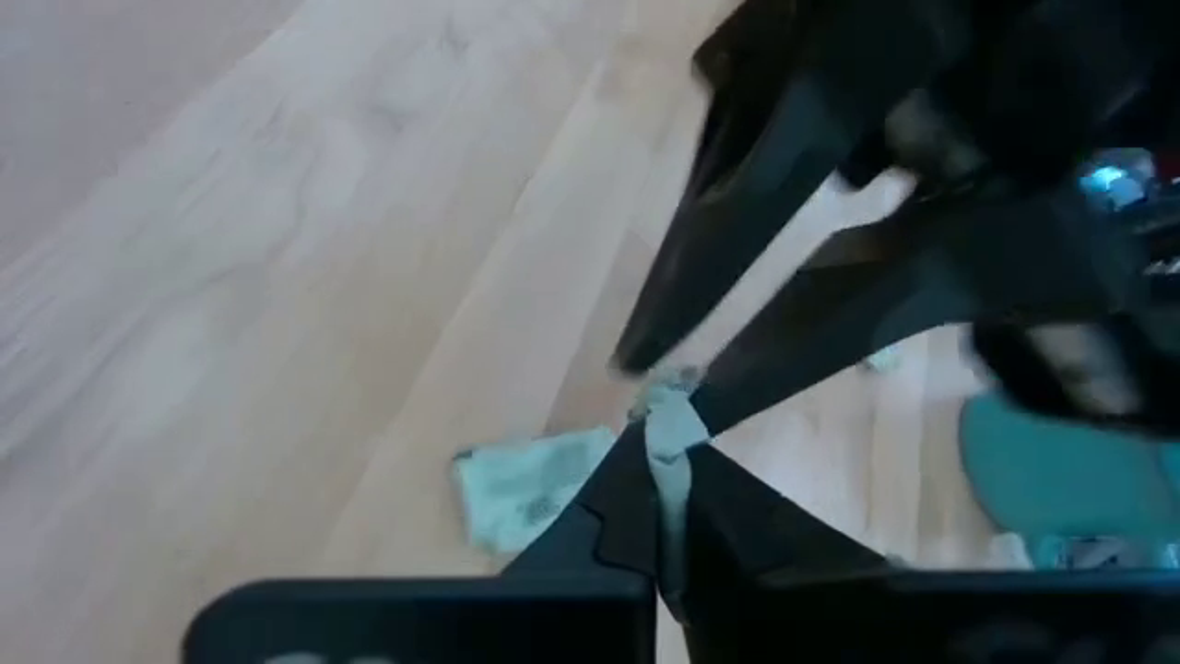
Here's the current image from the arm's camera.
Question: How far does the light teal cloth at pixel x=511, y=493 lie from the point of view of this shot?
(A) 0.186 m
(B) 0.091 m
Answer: (A) 0.186 m

